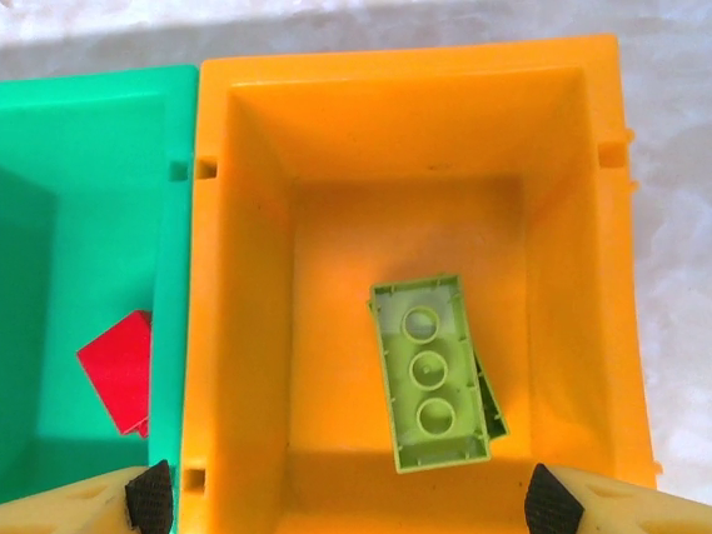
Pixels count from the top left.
Input: wrist view, fingers at the green container located at [70, 164], up or down?
Output: Up
Input: Ignoring left-right and up-down, how far ahead of the fingers along the gripper's pointing direction is the green container located at [70, 164], in mm?
Output: 142 mm
Input: How far must the fingertips go to be at the red lego located at [120, 368], in mm?
Output: 130 mm
Input: In this image, is the light green lego located at [431, 377] less than 60 mm from the tips of the fingers? (yes/no)
Output: No
